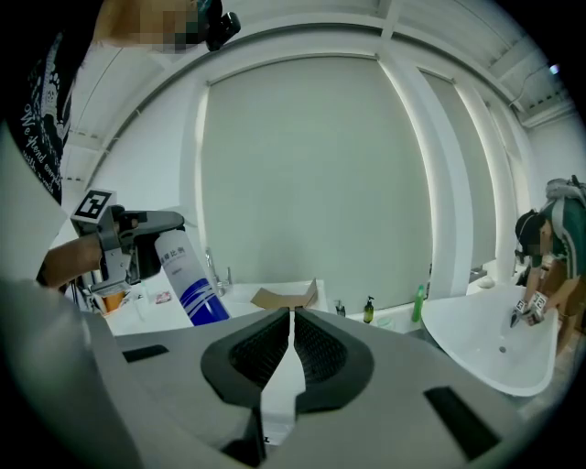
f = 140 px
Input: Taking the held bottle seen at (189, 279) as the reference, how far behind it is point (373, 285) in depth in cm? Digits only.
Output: 61.2
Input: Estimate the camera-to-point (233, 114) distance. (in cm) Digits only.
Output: 78.7
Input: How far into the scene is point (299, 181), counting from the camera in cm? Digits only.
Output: 78.2
